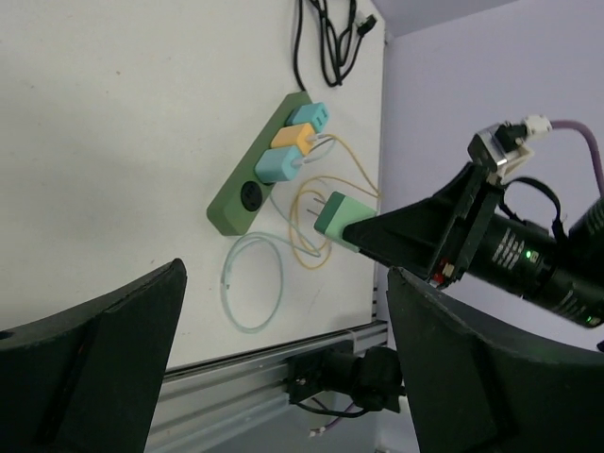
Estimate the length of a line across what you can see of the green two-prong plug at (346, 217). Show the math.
Actual span ≈ 4.3 cm
Endpoints: (334, 242), (355, 199)
Span in pixels = √((355 − 334)² + (242 − 199)²) = 48 px
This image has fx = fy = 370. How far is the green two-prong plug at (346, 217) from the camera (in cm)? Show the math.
Distance = focal length × actual span ÷ span in pixels = 370 × 4.3 ÷ 48 = 33.1 cm
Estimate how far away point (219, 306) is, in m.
0.440
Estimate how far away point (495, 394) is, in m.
0.067
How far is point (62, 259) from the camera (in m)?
0.300
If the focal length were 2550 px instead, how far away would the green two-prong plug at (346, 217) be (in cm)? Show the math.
Distance = focal length × actual span ÷ span in pixels = 2550 × 4.3 ÷ 48 = 228.4 cm
